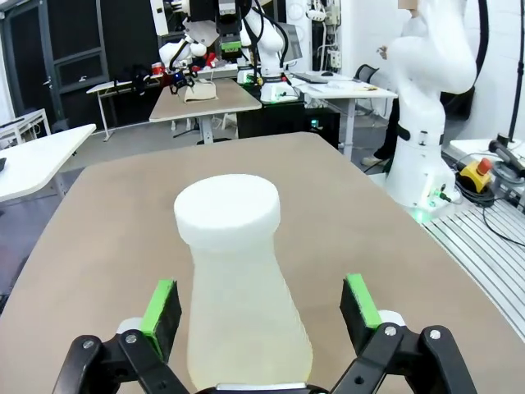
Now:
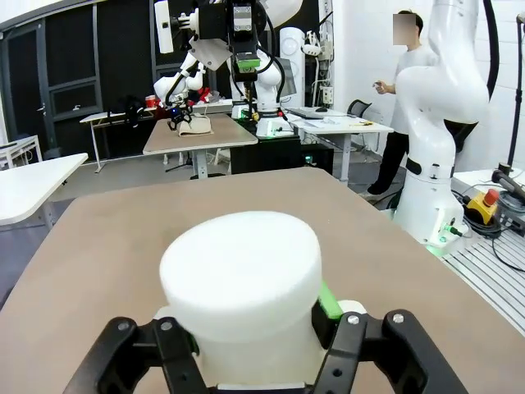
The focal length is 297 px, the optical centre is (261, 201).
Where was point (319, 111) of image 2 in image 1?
[325, 75]
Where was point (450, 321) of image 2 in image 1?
[417, 279]
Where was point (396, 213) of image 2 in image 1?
[388, 177]
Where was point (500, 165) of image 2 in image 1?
[499, 135]
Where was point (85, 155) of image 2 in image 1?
[93, 126]
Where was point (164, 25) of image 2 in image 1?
[158, 11]
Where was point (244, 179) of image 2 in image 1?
[241, 144]
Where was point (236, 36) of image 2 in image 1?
[222, 19]
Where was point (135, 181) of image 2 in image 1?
[144, 148]
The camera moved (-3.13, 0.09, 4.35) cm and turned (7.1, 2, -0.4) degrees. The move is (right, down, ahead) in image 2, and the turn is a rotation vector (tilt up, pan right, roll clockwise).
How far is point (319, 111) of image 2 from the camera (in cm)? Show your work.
In image 1: (325, 75)
Lens distortion: too large to triangulate
Depth ≈ 241.9 cm
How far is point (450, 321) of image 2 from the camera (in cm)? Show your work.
In image 1: (417, 279)
Lens distortion: too large to triangulate
Depth ≈ 25.1 cm
